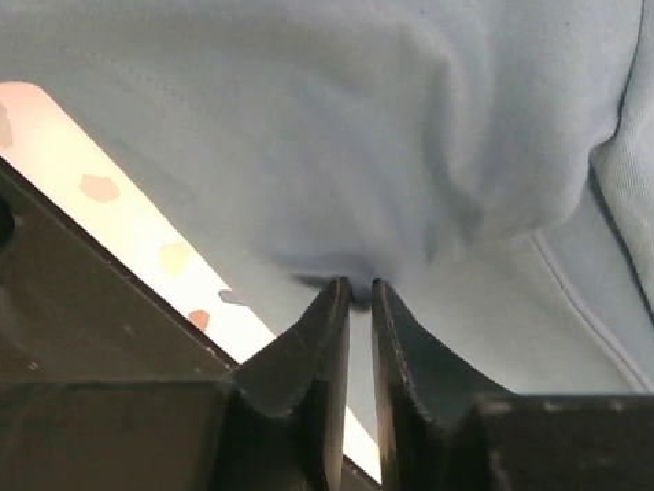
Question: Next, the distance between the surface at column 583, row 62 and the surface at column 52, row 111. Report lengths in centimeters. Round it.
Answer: Around 16 centimeters, point to point.

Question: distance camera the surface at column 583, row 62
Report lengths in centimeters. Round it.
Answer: That's 13 centimeters.

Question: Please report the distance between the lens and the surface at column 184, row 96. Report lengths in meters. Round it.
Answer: Looks like 0.16 meters.

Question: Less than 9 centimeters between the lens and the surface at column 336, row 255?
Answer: Nope.

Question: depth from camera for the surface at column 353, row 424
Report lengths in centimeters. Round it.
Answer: Looks like 22 centimeters.

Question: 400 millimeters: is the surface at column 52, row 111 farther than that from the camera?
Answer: Nope.

